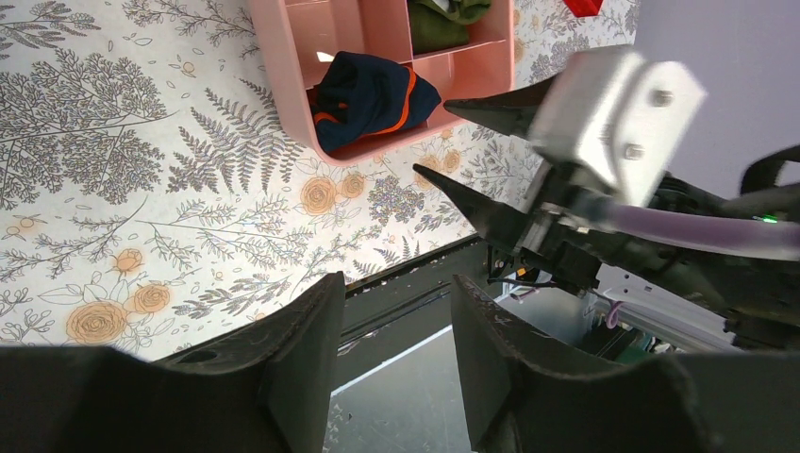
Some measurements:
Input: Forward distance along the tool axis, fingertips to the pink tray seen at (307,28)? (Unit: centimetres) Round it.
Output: 29cm
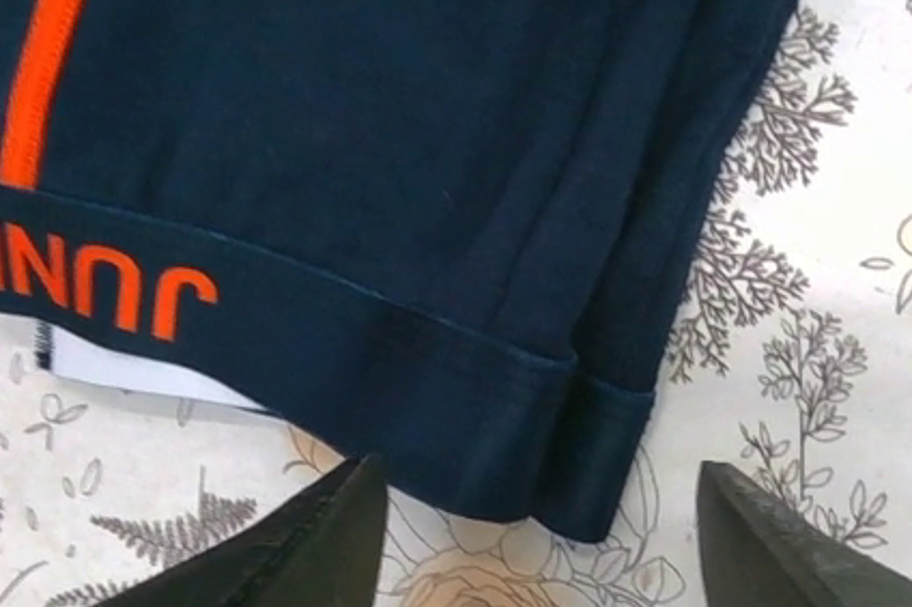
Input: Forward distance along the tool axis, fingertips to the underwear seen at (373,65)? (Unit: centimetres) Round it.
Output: 7cm
